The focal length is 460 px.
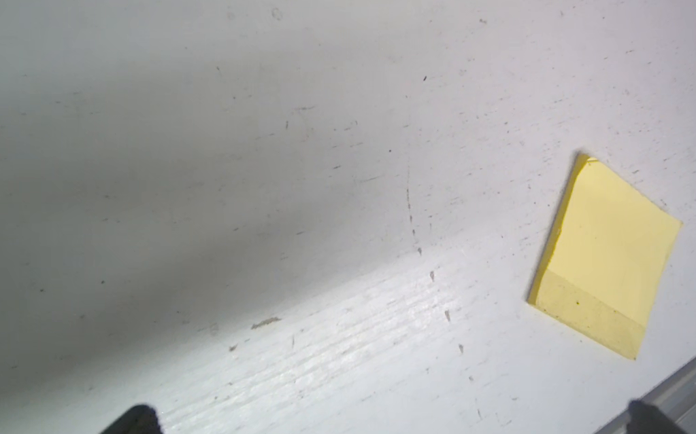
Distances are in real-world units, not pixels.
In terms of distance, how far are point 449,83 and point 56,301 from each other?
0.528 ft

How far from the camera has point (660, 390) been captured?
0.818 feet

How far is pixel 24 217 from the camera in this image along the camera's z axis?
15.4cm

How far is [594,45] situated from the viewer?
0.221m

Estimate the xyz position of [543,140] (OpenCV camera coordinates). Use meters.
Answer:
(0.098, -0.036, 0.214)

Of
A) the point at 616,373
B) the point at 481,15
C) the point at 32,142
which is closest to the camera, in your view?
the point at 32,142

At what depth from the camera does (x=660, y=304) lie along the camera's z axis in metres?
0.246

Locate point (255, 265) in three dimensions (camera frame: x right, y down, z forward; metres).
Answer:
(-0.032, 0.016, 0.175)

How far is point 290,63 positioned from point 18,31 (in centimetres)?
8.2

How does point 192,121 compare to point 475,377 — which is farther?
point 475,377

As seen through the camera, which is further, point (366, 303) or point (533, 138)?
point (533, 138)

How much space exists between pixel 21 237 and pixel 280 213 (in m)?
0.077

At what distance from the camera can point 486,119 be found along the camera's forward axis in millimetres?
203

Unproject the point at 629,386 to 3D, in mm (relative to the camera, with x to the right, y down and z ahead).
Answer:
(155, 87, 241)

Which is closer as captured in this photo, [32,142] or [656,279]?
[32,142]

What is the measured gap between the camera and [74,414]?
16.2cm

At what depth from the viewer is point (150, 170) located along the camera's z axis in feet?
0.534

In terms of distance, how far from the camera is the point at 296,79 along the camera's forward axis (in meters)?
0.175

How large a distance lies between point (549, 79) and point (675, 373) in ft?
0.588

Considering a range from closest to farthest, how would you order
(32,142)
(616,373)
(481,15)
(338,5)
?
(32,142) < (338,5) < (481,15) < (616,373)

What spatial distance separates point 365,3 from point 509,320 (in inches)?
5.85

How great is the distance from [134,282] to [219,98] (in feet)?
0.212

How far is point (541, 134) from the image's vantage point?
21.3 cm
